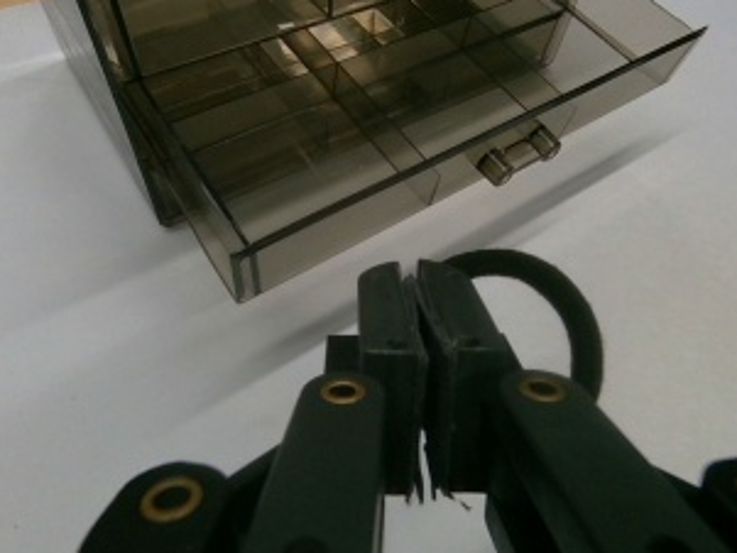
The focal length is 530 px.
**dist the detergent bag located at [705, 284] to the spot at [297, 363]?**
Detergent bag not found

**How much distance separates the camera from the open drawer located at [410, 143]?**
26.4 centimeters

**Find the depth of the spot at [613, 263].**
23.7 centimeters

